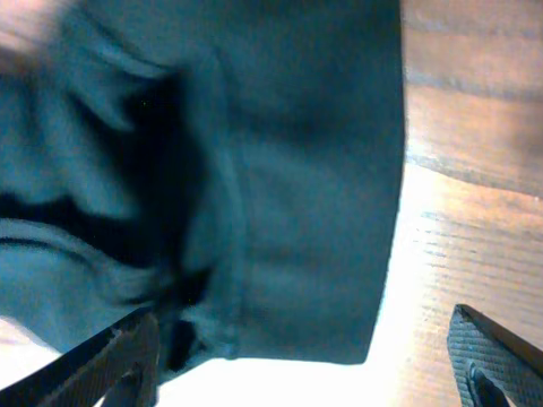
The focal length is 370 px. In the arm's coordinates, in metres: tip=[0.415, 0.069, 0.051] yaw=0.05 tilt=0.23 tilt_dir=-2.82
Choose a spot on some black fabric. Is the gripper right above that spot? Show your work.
Black fabric: pixel (172, 171)
Spot straight below the gripper: (335, 214)
Offset right in the picture ~ -0.066 m
Offset up in the picture ~ 0.015 m
Picture right, in the arm's axes = (cos(yaw), sin(yaw)) = (cos(0.05), sin(0.05)) = (0.999, 0.050)
Picture up, in the arm's axes = (-sin(yaw), cos(yaw)) = (-0.050, 0.999)
Move = offset right * picture right + offset up * picture up = -0.066 * (0.999, 0.050) + 0.015 * (-0.050, 0.999) = (-0.067, 0.012) m
Target = tip + move = (0.415, 0.069) + (-0.067, 0.012) = (0.348, 0.081) m
Distance to move = sqrt((-0.067)**2 + 0.012**2) = 0.068 m
Lined up (within 0.02 m)? 0.068 >= 0.02, so no
